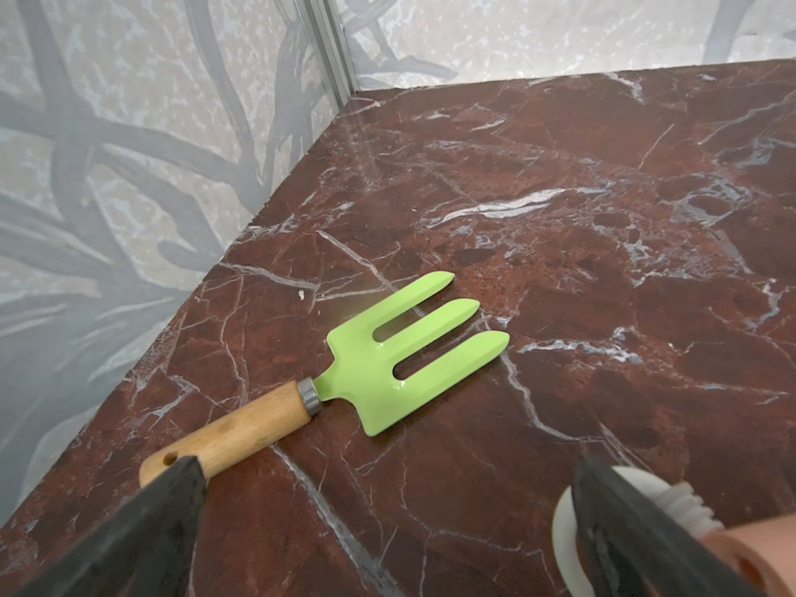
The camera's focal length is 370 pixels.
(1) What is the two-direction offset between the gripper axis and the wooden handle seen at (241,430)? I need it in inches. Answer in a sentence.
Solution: Move the gripper 2.8 in to the left and 2.4 in down.
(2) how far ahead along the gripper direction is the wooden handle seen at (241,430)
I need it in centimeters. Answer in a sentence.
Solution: Along the gripper's pointing direction, the wooden handle seen at (241,430) lies ahead of the fingertips by 6.5 cm.
